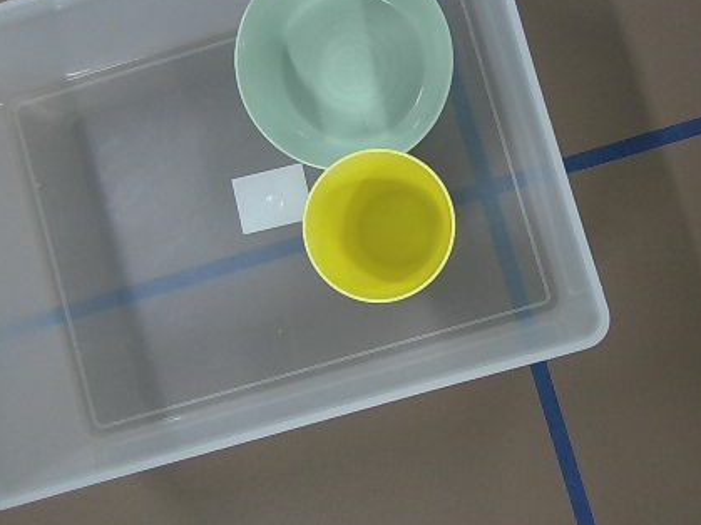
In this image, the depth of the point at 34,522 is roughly twenty inches.
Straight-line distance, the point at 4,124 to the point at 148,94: four inches.
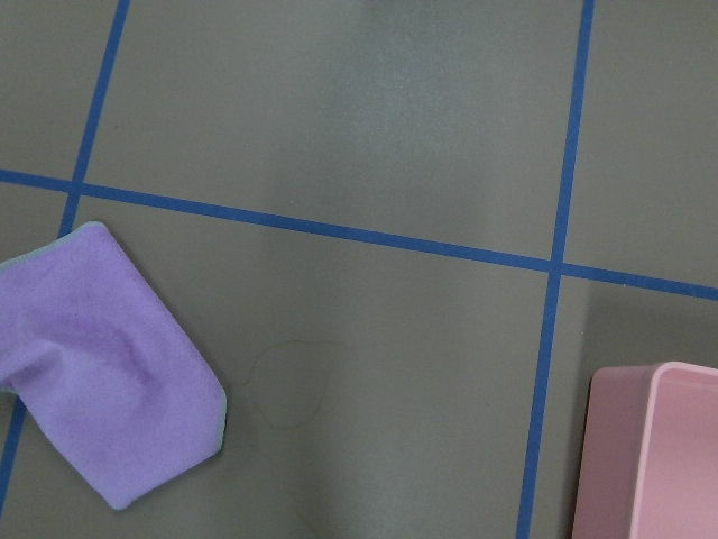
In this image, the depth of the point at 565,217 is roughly seventeen inches.
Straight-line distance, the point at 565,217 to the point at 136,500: sixteen inches.
